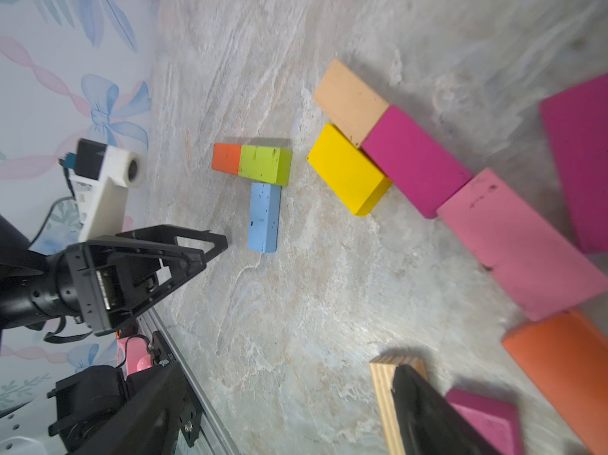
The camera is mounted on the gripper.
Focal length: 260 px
The blue block @ (266,193) or the yellow block @ (348,171): which one is nearer the fingertips?
yellow block
the 3d offset from hand to the pink block @ (418,164) in hand frame
Report lengths in centimeters. Leave out the unit. Positive means left and up and forward.
-6.9, 5.4, 8.2
Determine whether the orange block @ (569,374) is positioned to the right of the gripper in the frame. (Y/N)
Y
